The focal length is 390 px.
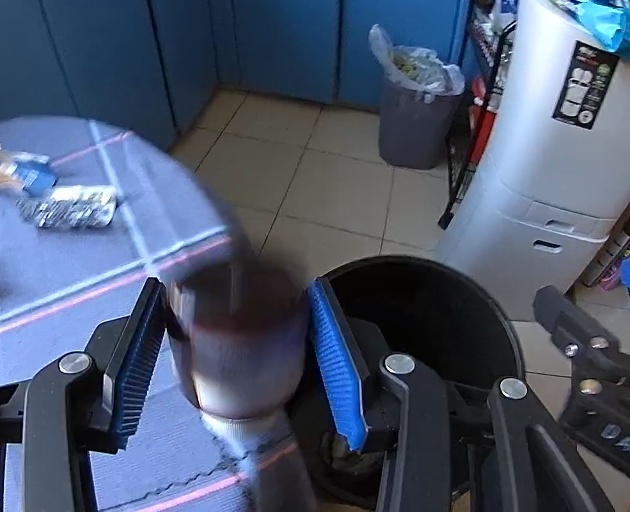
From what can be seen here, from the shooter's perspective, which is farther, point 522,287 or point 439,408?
point 522,287

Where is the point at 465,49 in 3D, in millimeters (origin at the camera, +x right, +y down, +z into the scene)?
(488, -593, 1024)

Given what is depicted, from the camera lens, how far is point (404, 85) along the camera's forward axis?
99.0 centimetres

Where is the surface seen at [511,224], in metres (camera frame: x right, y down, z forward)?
(0.387, -0.046, 0.704)

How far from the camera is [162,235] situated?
27.2 cm

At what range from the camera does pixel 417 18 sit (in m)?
1.040

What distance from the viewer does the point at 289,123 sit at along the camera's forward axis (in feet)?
4.388

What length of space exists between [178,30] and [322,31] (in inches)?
18.41

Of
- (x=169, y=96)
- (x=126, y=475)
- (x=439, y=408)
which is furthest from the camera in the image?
(x=169, y=96)

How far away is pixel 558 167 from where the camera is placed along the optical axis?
574mm

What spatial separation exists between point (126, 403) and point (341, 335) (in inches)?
2.03

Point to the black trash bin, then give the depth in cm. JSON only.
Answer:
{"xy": [435, 298], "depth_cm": 38.0}

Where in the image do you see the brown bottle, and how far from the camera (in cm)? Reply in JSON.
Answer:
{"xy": [237, 349], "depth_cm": 9.7}

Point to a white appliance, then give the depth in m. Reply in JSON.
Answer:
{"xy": [570, 170], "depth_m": 0.568}

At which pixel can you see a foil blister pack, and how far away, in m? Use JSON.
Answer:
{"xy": [68, 208], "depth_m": 0.249}

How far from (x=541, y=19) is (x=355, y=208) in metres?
0.754

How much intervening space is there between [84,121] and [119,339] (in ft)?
1.190

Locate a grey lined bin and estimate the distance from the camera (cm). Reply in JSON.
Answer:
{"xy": [413, 106], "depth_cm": 103.2}

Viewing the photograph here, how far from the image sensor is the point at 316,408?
0.474 meters

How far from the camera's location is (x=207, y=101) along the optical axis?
1383 millimetres

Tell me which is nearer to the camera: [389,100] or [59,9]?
[59,9]

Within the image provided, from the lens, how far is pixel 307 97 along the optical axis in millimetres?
1371
